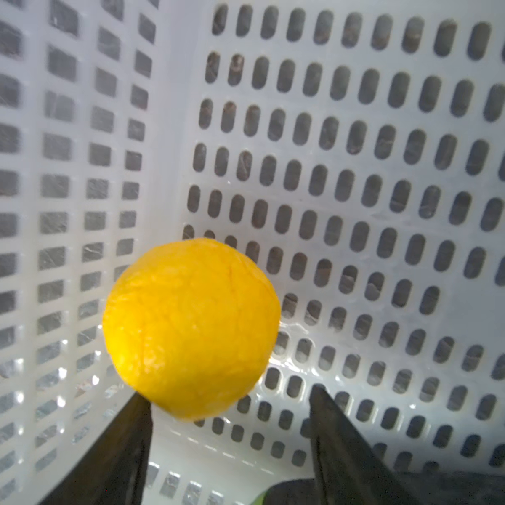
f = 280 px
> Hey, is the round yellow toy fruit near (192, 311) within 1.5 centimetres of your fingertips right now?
no
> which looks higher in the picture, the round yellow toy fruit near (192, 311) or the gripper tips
the round yellow toy fruit near (192, 311)
